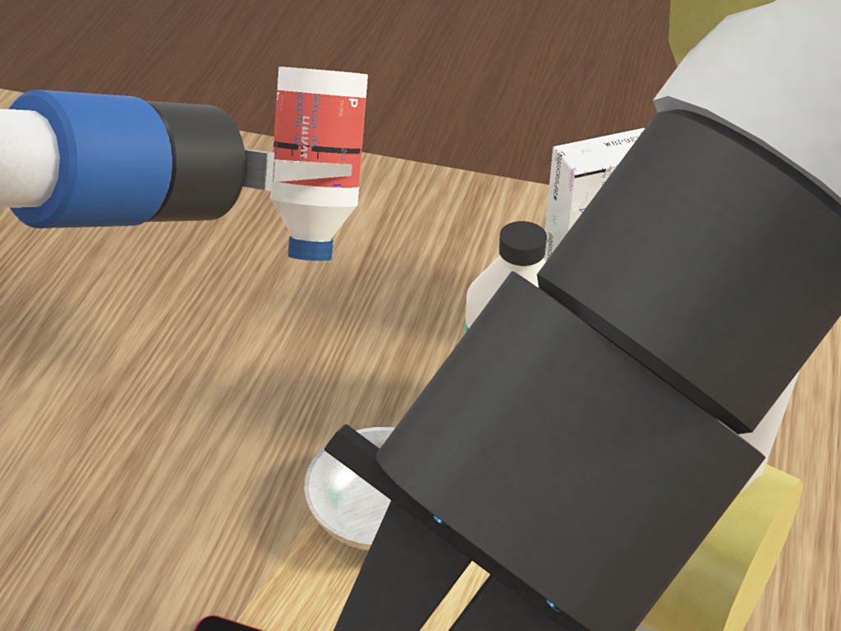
Prompt: What depth does the camera see the surface at [308, 482] at in cm?
Response: 85.2

Prompt: Quick one: depth of the bottle at [318, 135] in cm?
Response: 83.0

Prompt: Report the depth value at the surface at [28, 166]. [cm]
Response: 66.4

Prompt: Find the depth of the surface at [310, 493]. [cm]
Response: 84.6

Prompt: Which is closer to where the photo was taken from, the surface at [714, 405] or the surface at [223, 212]?
Response: surface at [714, 405]

Prompt: Checking: how far is the surface at [470, 522] from my camera right now in cm?
Response: 30.8

Prompt: Any idea how far the surface at [470, 522] is from the bottle at [318, 135] in cm?
Response: 55.4

